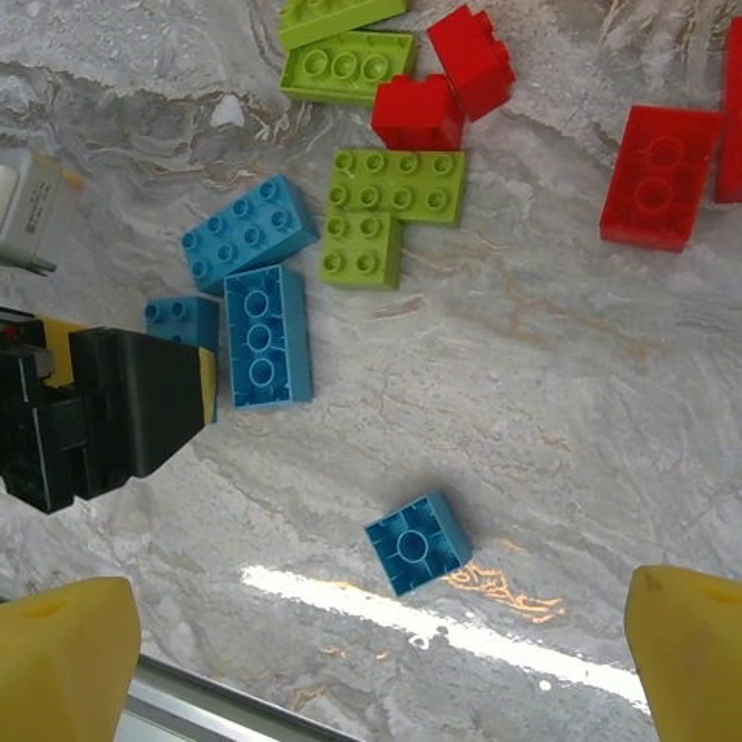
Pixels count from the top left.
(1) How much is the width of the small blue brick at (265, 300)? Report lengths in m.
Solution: Measured across, the small blue brick at (265, 300) comes to 0.036 m.
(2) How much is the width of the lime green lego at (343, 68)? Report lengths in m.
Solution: Measured across, the lime green lego at (343, 68) comes to 0.035 m.
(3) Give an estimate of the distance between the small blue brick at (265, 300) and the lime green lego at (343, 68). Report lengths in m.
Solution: A string stretched from the small blue brick at (265, 300) to the lime green lego at (343, 68) would measure 0.117 m.
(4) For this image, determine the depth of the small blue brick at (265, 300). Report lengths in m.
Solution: Relative to the camera, the small blue brick at (265, 300) sits at a depth of 0.288 m.
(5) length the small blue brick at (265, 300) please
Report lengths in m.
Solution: The span of the small blue brick at (265, 300) along its longest direction is 0.064 m.
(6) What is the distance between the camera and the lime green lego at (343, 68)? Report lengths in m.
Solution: The distance between the lens and the lime green lego at (343, 68) is 0.287 m.
